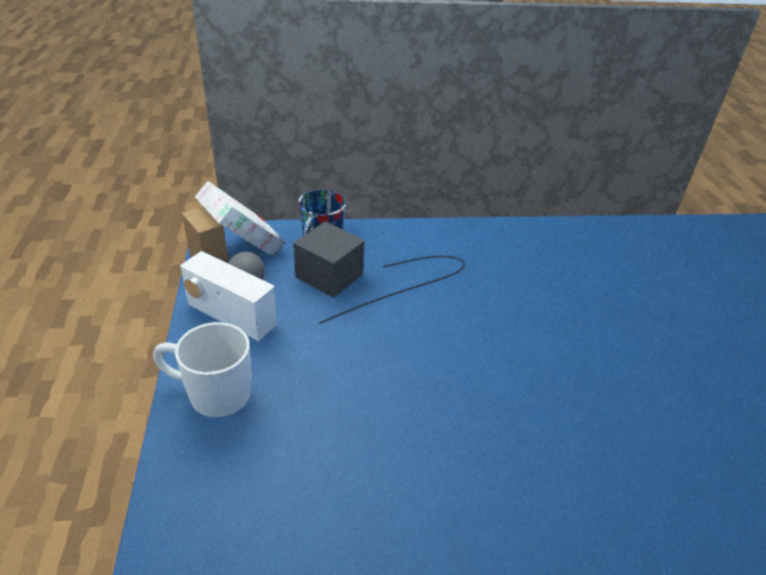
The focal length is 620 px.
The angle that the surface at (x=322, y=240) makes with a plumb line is 90 degrees.
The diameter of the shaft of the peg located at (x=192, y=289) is 1.3 in.
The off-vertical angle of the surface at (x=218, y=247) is 0 degrees.
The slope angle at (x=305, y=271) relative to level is 90 degrees.
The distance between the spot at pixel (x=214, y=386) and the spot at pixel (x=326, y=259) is 10.5 in.
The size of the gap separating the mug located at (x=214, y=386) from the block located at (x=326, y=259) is 7.5 in.
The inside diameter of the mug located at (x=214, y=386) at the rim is 3.2 in.
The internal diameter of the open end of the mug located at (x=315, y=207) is 3.0 in.
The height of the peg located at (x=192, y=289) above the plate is 0.3 in.
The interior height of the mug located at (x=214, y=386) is 3.0 in.
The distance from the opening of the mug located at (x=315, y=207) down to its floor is 2.4 in.
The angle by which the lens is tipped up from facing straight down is 50 degrees.
